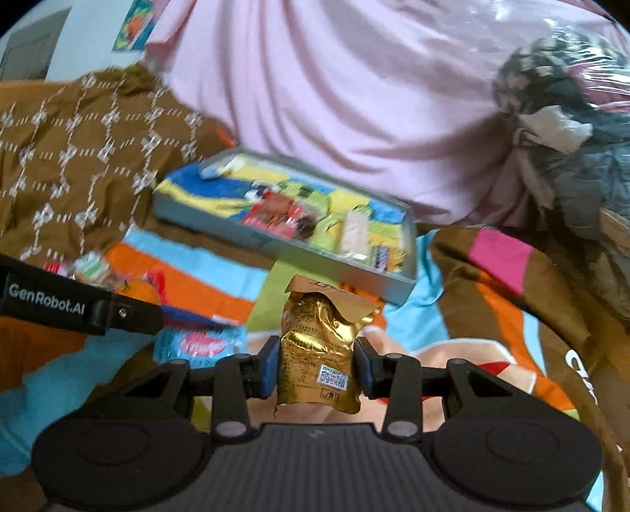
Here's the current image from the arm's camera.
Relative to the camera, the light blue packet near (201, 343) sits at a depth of 247 mm.
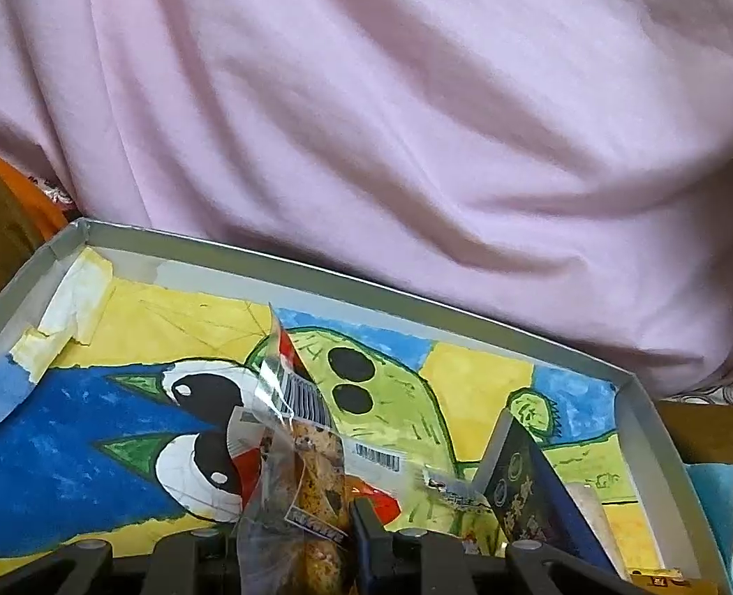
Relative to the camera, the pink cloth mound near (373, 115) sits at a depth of 271 mm.
